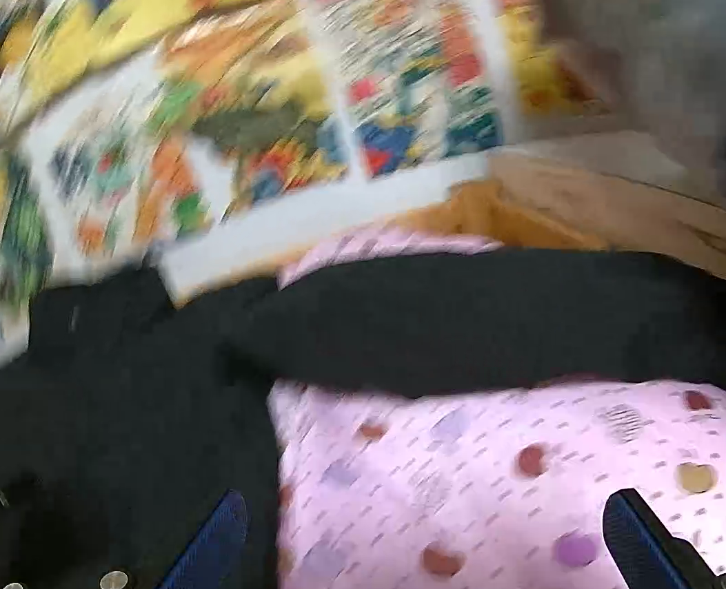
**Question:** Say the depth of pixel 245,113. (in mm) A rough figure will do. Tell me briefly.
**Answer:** That's 618 millimetres.

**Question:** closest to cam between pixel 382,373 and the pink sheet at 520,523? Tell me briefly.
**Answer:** The closer one is the pink sheet at 520,523.

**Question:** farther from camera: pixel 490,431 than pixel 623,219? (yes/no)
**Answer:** no

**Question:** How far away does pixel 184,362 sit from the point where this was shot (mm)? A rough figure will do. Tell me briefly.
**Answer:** Depth: 386 millimetres.

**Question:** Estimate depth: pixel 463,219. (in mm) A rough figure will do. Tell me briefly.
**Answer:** It's roughly 674 millimetres from the lens.

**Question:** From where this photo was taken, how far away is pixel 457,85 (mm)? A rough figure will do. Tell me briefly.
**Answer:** Its depth is about 665 millimetres.

